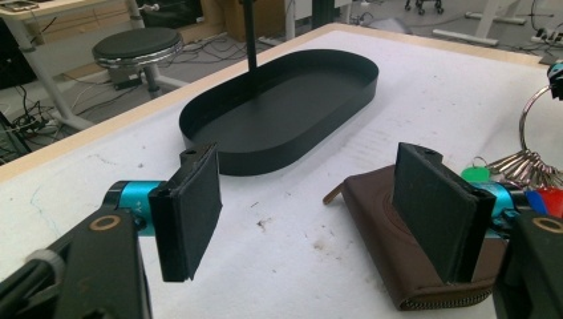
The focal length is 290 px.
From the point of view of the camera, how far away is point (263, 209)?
252mm

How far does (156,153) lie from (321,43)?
1.336 ft

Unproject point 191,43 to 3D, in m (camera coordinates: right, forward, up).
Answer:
(-0.800, 2.558, 1.036)

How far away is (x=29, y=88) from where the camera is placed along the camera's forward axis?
1758mm

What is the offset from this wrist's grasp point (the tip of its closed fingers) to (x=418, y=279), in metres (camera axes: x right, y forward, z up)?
(0.072, 0.057, -0.064)

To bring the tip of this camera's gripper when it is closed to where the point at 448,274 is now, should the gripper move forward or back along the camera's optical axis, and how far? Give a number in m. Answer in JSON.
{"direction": "back", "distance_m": 0.037}

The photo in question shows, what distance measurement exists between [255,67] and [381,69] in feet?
0.69

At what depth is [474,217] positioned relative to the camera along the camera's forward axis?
69 millimetres

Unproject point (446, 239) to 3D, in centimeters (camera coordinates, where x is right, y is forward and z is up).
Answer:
(4.5, 7.8, -2.2)

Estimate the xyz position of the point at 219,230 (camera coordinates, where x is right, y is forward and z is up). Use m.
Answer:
(-0.051, 0.237, -0.058)

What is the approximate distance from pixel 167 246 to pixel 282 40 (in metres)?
2.55

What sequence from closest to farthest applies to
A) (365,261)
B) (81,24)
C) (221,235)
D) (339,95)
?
(365,261) < (221,235) < (339,95) < (81,24)

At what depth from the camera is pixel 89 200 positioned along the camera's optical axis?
27.1cm

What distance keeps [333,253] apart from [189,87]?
1.251 ft

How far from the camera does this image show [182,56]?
232.9cm

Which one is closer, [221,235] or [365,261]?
[365,261]

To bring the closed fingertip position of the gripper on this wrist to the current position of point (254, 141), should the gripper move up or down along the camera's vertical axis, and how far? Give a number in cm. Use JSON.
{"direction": "up", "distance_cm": 2.8}

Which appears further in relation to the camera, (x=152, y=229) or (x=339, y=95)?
(x=339, y=95)

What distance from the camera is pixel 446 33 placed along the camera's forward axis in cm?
240.2

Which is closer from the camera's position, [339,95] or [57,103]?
[339,95]

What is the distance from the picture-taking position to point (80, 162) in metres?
0.32

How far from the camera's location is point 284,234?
231 millimetres

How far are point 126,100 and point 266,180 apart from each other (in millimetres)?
1824

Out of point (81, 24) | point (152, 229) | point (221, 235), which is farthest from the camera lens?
point (81, 24)

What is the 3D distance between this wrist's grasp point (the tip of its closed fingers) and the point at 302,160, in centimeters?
18.8

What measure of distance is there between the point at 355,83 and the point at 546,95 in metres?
0.25

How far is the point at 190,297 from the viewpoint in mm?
196
